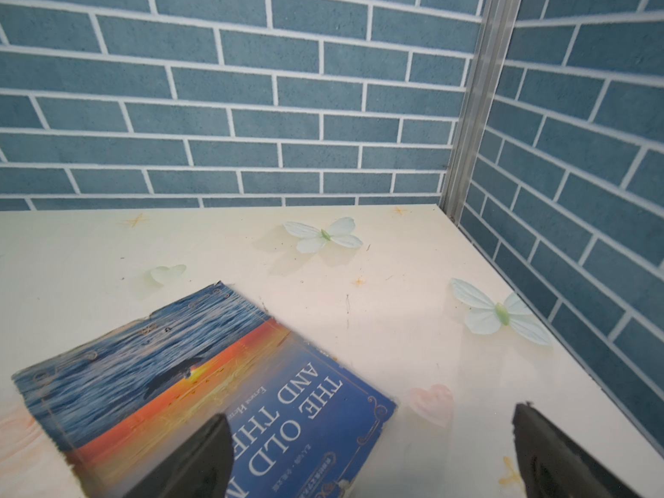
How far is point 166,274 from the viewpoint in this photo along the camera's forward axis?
33.1 centimetres

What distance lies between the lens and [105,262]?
0.35 m

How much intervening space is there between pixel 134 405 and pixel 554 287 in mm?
408

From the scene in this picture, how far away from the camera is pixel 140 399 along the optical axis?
0.20 meters

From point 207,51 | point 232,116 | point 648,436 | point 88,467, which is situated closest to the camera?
point 88,467

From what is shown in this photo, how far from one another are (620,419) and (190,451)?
302 millimetres

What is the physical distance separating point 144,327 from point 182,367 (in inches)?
2.49

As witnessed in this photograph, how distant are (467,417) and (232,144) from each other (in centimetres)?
42.1

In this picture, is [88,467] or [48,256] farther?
[48,256]

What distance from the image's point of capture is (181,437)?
181 millimetres

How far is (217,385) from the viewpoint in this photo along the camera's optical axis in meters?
0.21

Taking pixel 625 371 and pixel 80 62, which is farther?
pixel 80 62

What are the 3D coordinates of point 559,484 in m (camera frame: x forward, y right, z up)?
(0.064, 0.057, -0.055)

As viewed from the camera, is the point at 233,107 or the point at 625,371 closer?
the point at 625,371

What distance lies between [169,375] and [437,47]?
0.45 metres

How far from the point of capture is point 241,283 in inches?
12.59

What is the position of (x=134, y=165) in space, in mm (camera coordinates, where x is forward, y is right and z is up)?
(448, -274, 109)

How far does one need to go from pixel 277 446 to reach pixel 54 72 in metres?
0.48

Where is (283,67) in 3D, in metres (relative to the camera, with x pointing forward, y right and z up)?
(0.390, -0.060, 0.218)

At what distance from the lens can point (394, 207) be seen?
19.15 inches

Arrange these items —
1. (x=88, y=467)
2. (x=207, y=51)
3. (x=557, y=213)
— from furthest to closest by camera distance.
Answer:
(x=207, y=51) → (x=557, y=213) → (x=88, y=467)

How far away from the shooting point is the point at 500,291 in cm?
32.2

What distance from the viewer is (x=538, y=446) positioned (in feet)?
0.24
